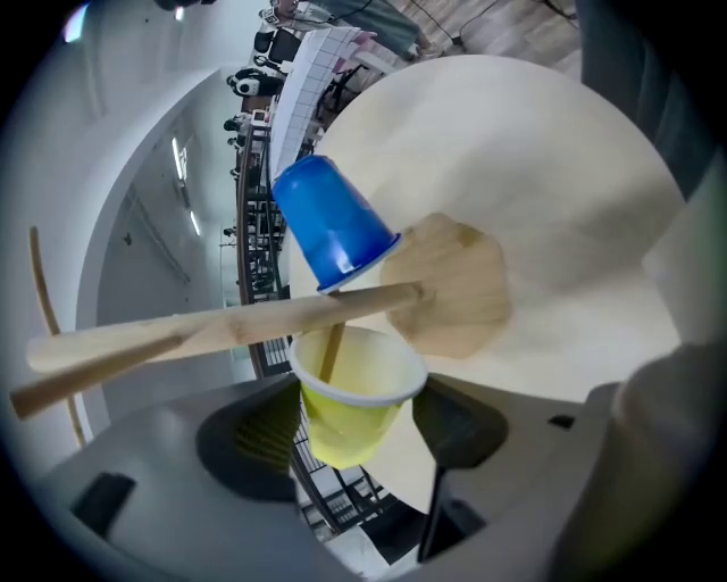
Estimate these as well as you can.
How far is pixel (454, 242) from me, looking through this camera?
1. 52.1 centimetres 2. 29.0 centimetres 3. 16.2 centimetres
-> 3
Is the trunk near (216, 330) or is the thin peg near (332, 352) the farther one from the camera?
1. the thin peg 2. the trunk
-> 1
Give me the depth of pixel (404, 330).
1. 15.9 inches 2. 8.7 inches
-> 2
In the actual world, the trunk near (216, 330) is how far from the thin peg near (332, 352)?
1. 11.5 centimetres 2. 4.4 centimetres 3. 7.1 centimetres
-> 3
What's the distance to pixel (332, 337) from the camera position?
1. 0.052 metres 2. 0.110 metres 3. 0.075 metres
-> 2
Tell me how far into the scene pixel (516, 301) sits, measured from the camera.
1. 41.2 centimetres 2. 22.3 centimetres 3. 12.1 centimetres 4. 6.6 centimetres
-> 3
